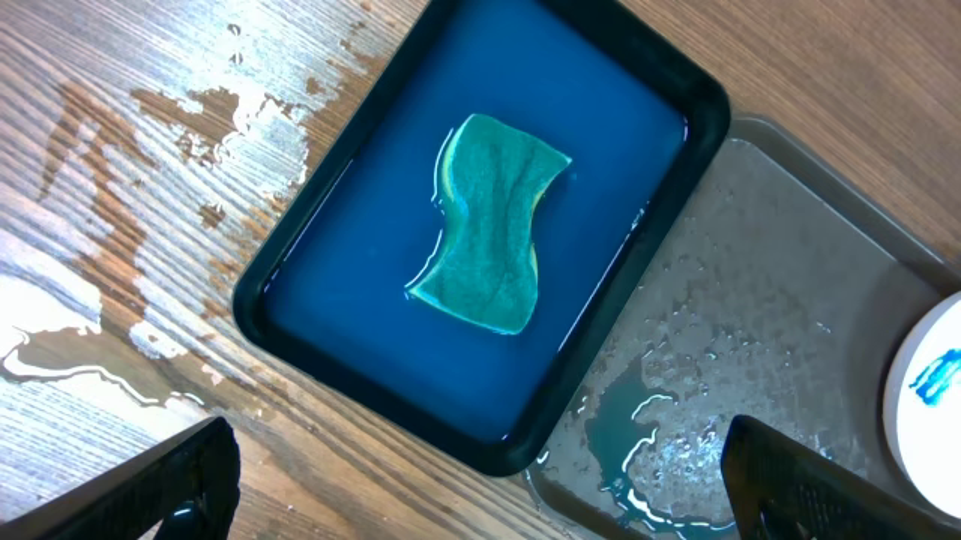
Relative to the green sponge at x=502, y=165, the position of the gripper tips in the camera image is lower.
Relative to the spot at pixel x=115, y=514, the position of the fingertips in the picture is higher.
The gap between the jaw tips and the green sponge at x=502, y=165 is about 20.4 cm.
